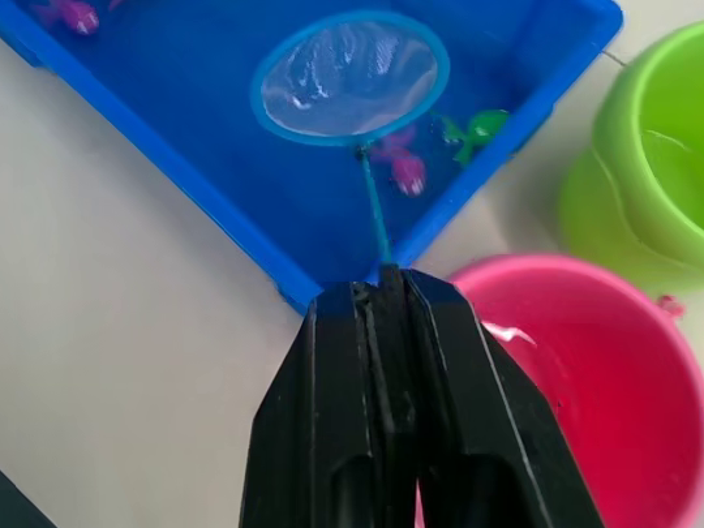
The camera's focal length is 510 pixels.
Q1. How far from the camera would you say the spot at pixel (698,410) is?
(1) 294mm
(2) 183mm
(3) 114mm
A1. (2)

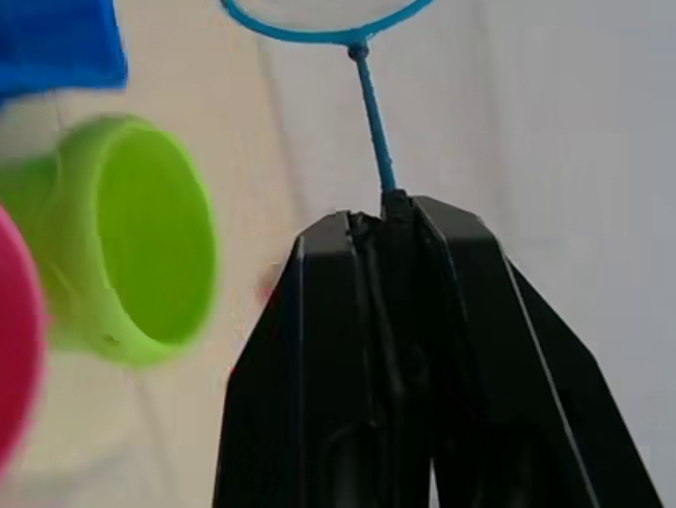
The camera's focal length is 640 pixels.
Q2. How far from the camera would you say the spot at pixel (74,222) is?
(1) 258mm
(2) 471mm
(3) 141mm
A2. (1)

